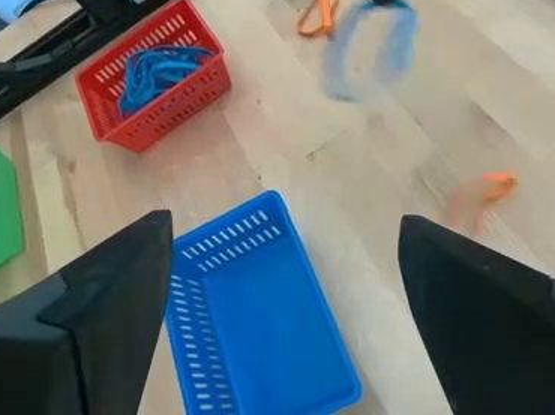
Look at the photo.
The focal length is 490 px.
<question>vertical offset, wrist-cam image, gripper line to the blue basket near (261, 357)</question>
<answer>8.7in down</answer>
<question>Along the direction of approach, how far does the blue basket lie ahead of the tips?</question>
<answer>7.6in</answer>
